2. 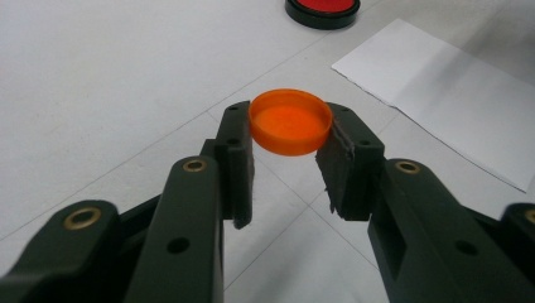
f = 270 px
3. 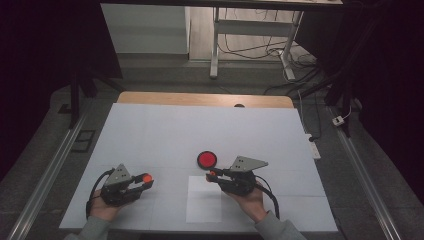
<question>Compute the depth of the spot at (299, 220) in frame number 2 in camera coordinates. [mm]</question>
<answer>148 mm</answer>
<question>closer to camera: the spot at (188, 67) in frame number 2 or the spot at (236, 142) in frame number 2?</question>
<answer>The spot at (236, 142) in frame number 2</answer>
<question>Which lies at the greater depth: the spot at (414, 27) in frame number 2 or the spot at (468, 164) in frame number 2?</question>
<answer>The spot at (414, 27) in frame number 2</answer>
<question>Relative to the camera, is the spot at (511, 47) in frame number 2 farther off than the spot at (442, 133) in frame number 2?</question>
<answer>Yes</answer>
